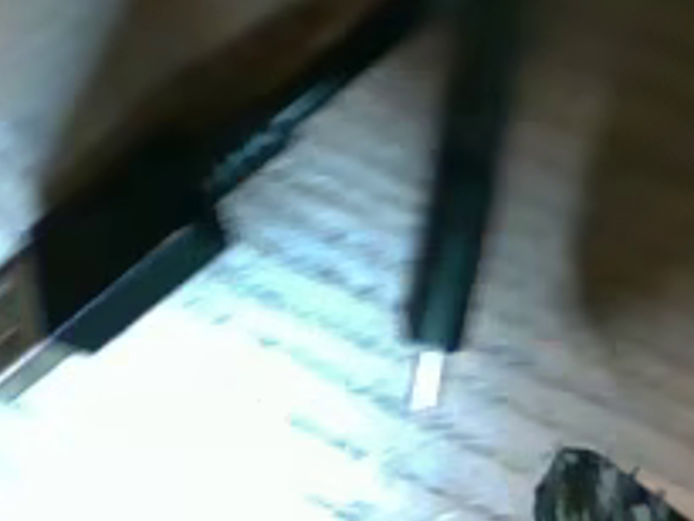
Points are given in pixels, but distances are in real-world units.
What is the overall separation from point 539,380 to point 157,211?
4.4cm

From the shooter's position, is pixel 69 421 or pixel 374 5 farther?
pixel 69 421

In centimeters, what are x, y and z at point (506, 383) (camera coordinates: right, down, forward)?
(1.6, 1.3, 12.2)

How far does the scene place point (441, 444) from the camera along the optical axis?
4.94 inches

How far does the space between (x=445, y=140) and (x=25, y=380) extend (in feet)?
0.18

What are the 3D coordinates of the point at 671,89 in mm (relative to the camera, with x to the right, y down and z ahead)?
(30, -16, 108)

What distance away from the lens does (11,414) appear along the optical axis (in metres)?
0.13

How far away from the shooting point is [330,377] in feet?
0.40

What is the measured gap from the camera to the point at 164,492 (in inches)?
5.14

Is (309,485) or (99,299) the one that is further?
(309,485)

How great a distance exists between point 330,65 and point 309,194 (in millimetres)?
14

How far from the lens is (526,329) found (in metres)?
0.12

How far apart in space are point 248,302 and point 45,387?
0.03 metres

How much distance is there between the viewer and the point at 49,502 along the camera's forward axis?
5.20 inches

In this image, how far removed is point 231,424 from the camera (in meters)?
0.13

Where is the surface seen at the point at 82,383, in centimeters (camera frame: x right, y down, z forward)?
(-3.1, 1.4, 12.5)

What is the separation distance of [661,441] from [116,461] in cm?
6.0

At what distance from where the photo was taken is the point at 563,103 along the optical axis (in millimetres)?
109

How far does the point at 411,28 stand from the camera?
10.7 centimetres
